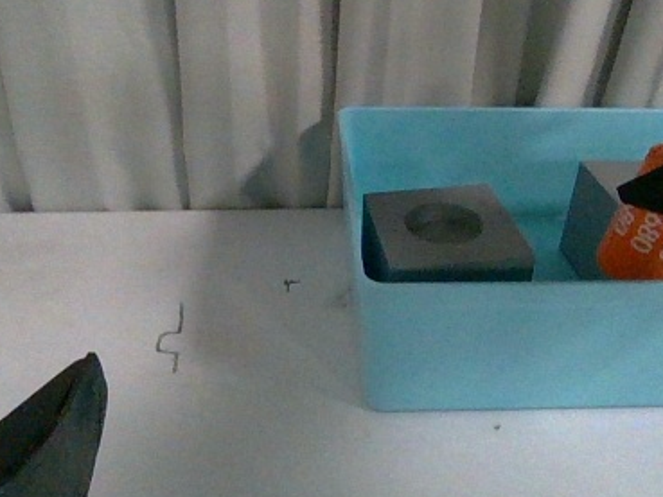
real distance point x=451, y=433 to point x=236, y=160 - 291 mm.
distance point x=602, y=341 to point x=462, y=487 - 112 mm.
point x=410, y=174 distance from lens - 596 mm.
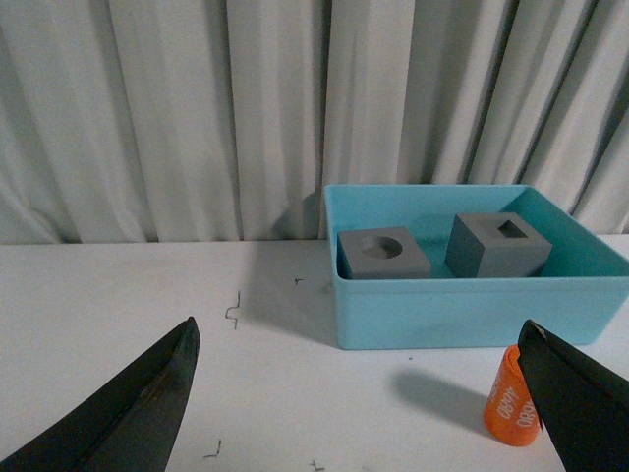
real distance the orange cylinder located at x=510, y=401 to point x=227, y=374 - 269 mm.
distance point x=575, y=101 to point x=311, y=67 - 358 mm.
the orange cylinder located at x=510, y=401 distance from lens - 322 mm.
